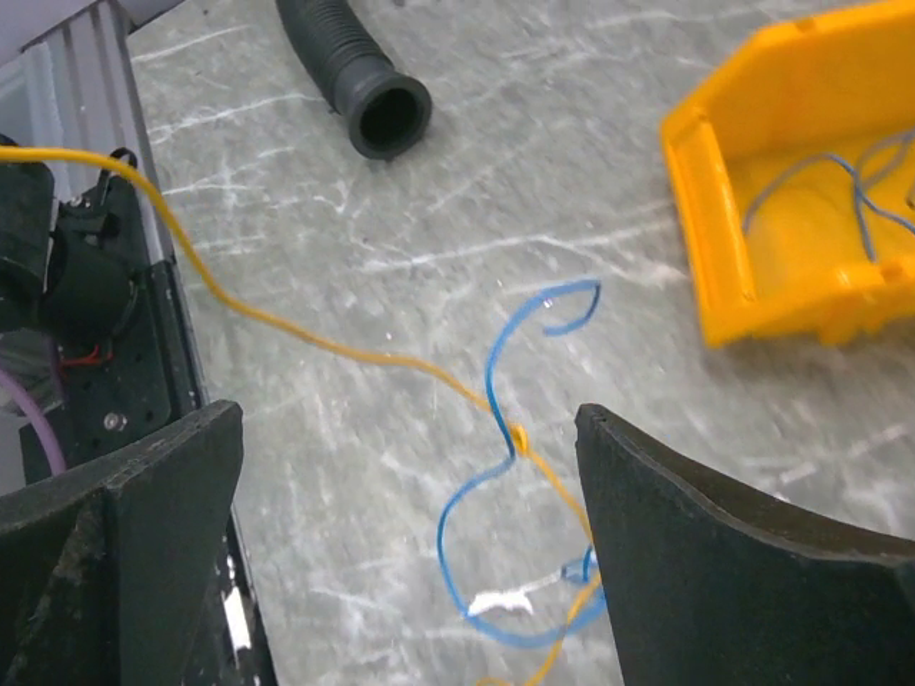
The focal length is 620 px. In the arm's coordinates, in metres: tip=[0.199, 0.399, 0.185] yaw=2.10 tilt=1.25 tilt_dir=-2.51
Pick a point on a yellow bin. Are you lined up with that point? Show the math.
Yellow bin: pixel (837, 79)
Spot straight below the gripper: (524, 499)
Offset right in the picture ~ 0.157 m
Offset up in the picture ~ 0.170 m
Picture right, in the arm's axes = (cos(yaw), sin(yaw)) = (cos(2.10), sin(2.10)) = (-0.505, 0.863)
Picture up, in the arm's axes = (-sin(yaw), cos(yaw)) = (-0.863, -0.505)
Move = offset right * picture right + offset up * picture up = 0.157 * (-0.505, 0.863) + 0.170 * (-0.863, -0.505) = (-0.226, 0.050) m
Goal = tip + move = (0.199, 0.399) + (-0.226, 0.050) = (-0.027, 0.449) m
Length of the move = sqrt((-0.226)**2 + 0.050**2) = 0.231 m
Lined up (within 0.02 m)? 0.231 >= 0.02, so no
